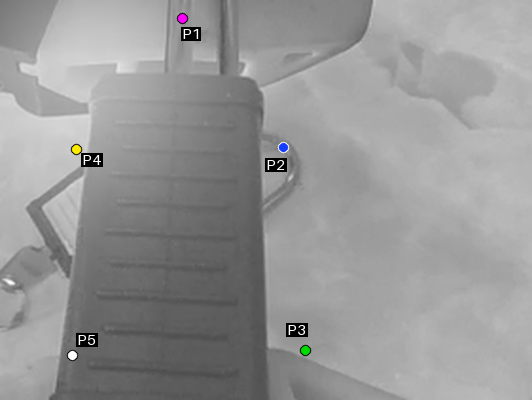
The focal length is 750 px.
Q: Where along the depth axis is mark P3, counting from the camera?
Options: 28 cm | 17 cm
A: 28 cm
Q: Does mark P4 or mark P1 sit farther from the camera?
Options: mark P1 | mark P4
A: mark P4
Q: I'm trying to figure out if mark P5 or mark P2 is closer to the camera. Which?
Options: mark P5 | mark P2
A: mark P5
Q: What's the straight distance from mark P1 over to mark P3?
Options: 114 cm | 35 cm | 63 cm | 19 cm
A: 19 cm
